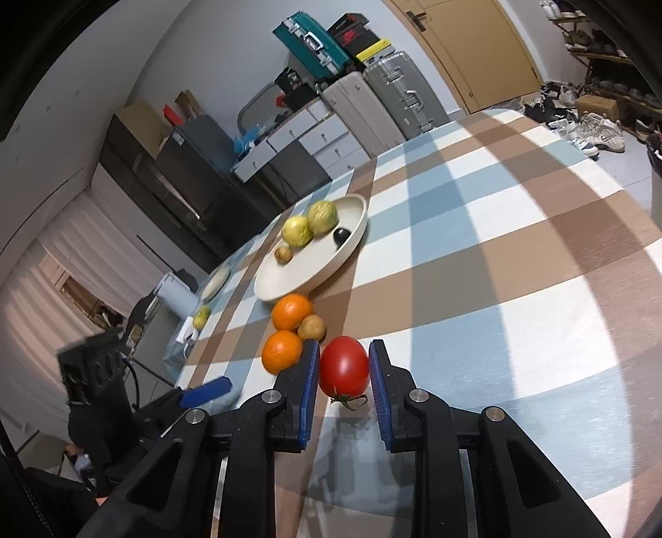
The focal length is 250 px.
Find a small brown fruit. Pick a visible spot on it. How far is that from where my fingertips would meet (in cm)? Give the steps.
Where the fingertips would meet: pixel (344, 356), depth ~ 12.9 cm
Small brown fruit: pixel (313, 327), depth ~ 22.2 cm
Ahead = object depth - fingertip depth = 22.2 - 12.9 = 9.3 cm
Right of the fingertips ~ -2.7 cm
Down from the fingertips ~ 0.0 cm
Total distance = sqrt(ahead**2 + right**2 + down**2) = sqrt(9.3**2 + (-2.7)**2 + 0.0**2) = 9.7 cm
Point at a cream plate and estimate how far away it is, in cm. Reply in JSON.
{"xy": [315, 260], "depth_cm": 34.7}
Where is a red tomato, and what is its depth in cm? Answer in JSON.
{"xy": [343, 361], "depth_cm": 11.7}
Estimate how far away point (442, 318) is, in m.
0.168
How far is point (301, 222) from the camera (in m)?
0.380
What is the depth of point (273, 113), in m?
1.840
